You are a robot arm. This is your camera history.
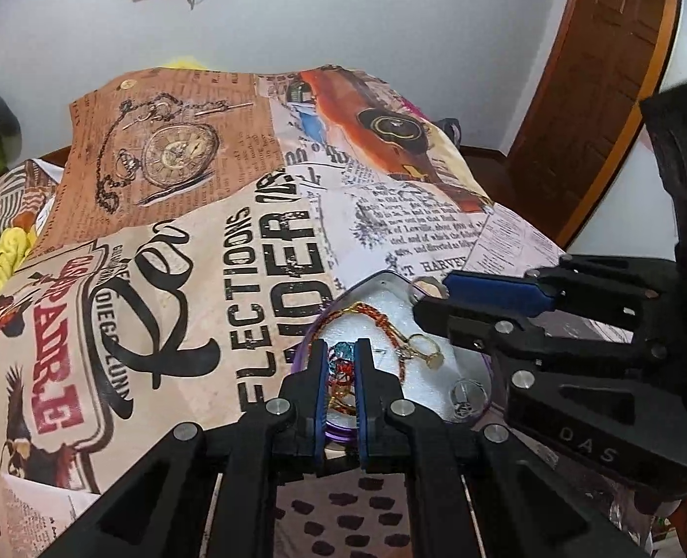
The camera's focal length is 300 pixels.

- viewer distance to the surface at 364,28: 40.1 inches
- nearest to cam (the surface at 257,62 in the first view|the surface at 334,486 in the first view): the surface at 334,486 in the first view
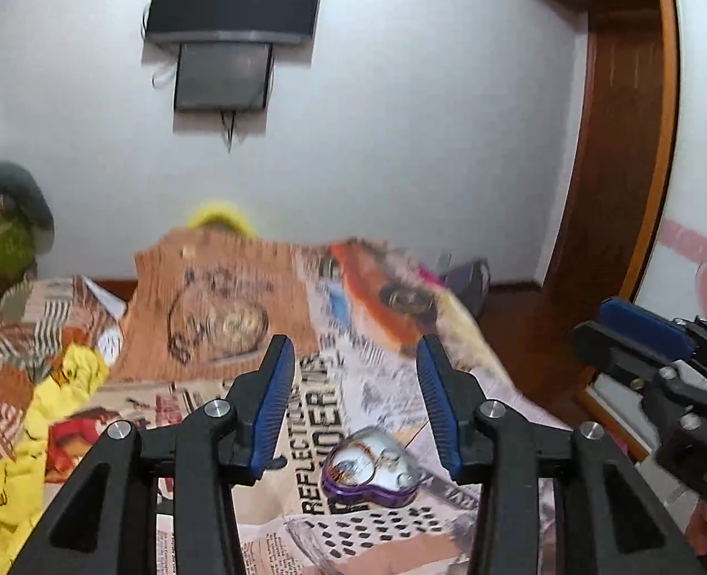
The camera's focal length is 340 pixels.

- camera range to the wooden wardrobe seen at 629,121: 51.1 inches
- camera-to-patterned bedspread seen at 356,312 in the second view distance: 30.9 inches
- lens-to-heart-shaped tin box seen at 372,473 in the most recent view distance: 12.9 inches
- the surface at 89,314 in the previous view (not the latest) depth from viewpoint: 5.9 inches
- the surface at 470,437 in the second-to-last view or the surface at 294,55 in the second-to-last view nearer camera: the surface at 470,437 in the second-to-last view
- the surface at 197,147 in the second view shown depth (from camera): 50.1 inches
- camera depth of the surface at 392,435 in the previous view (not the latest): 2.8 inches
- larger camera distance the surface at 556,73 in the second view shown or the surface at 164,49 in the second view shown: the surface at 556,73 in the second view shown
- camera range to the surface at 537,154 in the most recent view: 70.0 inches
